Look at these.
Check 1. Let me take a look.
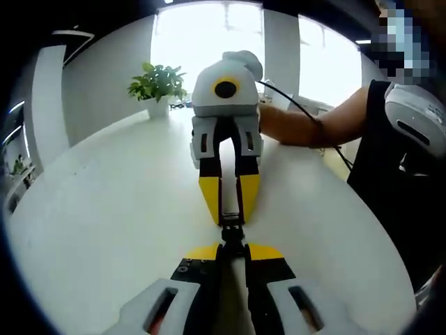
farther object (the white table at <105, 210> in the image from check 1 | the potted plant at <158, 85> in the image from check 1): the potted plant
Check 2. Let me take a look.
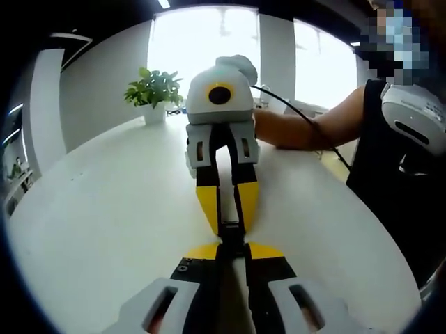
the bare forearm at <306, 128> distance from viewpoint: 31.5 centimetres
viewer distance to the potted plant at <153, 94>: 63.6 centimetres
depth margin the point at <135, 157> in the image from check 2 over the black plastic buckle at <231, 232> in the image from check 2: 18.8 centimetres
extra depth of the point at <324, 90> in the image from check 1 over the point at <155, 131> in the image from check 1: 144.0 centimetres
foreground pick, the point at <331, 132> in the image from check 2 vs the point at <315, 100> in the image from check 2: the point at <331, 132> in the image from check 2
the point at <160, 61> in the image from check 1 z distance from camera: 157.3 centimetres
